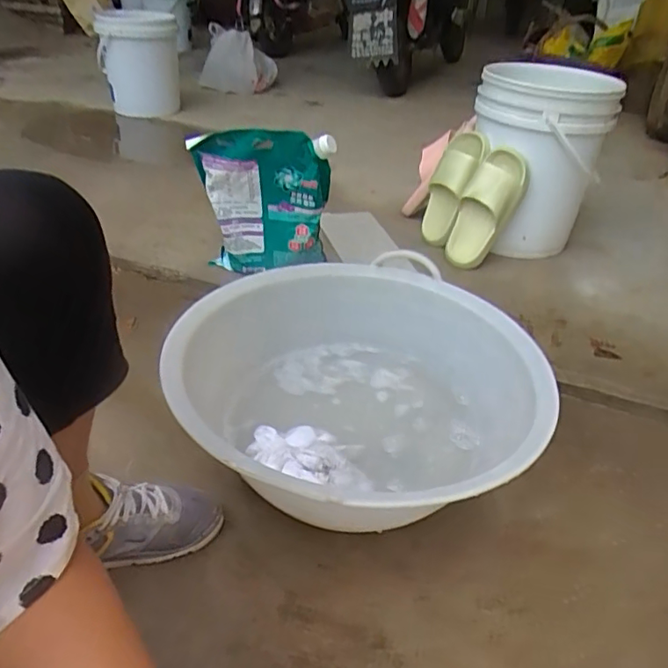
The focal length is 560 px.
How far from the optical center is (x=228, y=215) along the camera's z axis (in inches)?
43.78

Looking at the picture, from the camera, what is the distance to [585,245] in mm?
1469

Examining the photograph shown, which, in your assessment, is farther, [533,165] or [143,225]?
[143,225]

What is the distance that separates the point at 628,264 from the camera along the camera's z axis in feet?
4.567

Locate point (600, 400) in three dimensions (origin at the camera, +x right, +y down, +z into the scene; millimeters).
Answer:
(467, 116, 982)

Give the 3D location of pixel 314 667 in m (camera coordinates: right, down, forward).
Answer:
(-0.021, 0.357, 0.600)

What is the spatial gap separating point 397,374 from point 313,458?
0.261 m

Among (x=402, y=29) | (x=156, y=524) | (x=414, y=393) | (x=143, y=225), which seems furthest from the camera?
(x=402, y=29)

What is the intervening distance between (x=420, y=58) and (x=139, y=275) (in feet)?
6.531

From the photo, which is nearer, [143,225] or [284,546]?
[284,546]

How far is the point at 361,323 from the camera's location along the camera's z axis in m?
1.041

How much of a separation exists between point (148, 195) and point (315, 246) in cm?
59.9

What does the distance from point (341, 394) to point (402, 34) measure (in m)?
2.088

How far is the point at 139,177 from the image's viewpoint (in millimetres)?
1610

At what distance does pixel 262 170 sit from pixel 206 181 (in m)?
0.106

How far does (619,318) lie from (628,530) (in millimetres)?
555

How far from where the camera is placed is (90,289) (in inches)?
16.72

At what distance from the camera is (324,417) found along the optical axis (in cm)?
87.4

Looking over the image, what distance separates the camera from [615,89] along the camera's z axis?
1252mm

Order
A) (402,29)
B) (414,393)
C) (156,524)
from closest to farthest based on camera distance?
(156,524) → (414,393) → (402,29)

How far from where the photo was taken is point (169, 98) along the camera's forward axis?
2.021 m

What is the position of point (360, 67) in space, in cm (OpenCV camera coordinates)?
(11.6, -115.3, 242.5)

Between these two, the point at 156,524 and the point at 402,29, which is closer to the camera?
the point at 156,524
